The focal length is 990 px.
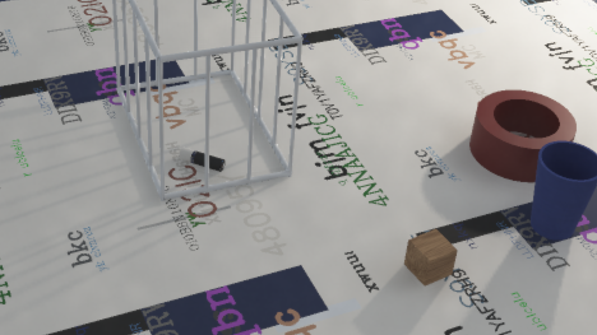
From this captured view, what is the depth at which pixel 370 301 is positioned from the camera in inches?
37.36

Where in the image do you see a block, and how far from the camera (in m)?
(430,256), 0.952 m

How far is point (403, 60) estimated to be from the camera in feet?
4.221

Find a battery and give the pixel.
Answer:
[200,161]

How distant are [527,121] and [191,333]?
49.7cm

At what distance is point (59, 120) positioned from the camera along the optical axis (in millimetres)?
1137

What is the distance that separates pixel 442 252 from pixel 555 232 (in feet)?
0.481

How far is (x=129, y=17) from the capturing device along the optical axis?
1.324 metres

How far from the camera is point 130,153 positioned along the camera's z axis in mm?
1099

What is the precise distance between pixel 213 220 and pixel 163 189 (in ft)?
0.204

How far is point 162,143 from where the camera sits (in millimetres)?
992

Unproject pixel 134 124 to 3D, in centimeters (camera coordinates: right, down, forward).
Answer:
(-18.7, -5.0, 112.9)

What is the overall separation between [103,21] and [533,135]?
22.81 inches

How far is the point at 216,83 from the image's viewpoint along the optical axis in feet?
3.991

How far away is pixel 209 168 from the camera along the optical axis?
3.568ft

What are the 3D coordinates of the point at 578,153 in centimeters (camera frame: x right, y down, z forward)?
(29.2, -1.5, 102.2)
